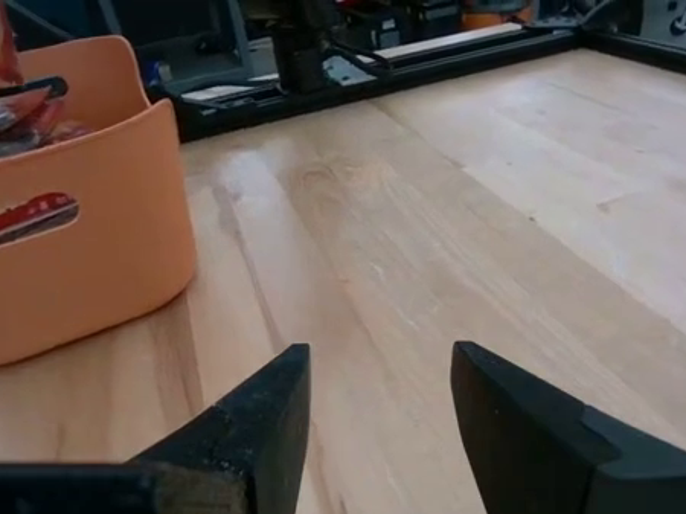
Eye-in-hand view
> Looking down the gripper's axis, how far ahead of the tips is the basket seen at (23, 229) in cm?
13.2
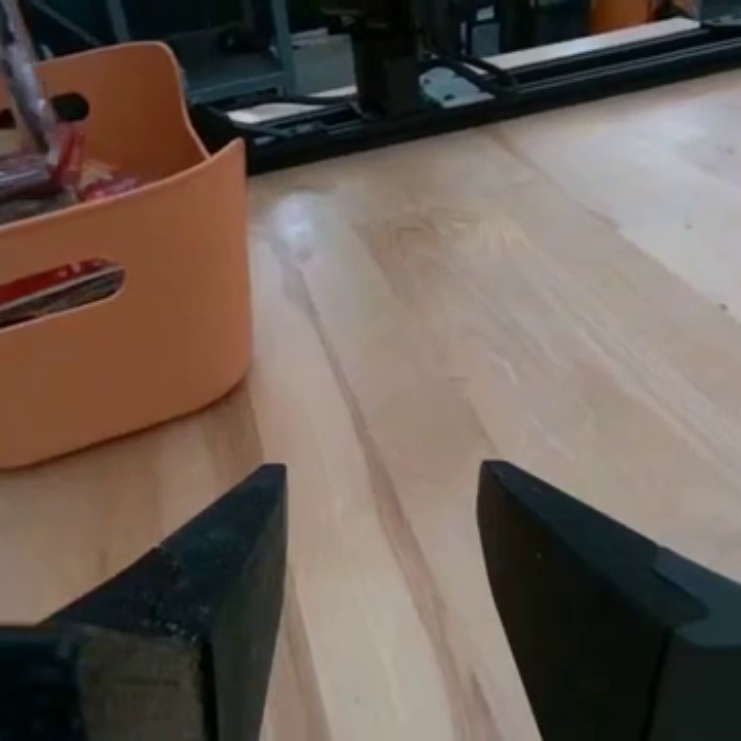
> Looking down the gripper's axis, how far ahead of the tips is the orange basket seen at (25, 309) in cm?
15.2
